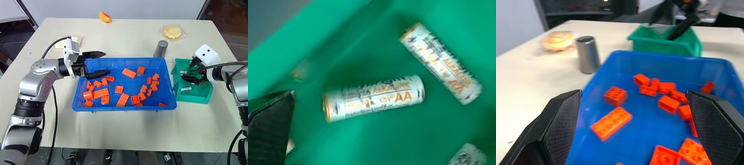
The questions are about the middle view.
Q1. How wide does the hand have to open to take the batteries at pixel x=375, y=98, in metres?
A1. 0.014

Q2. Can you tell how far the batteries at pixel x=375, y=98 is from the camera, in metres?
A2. 0.189

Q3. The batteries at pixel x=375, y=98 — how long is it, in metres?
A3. 0.057

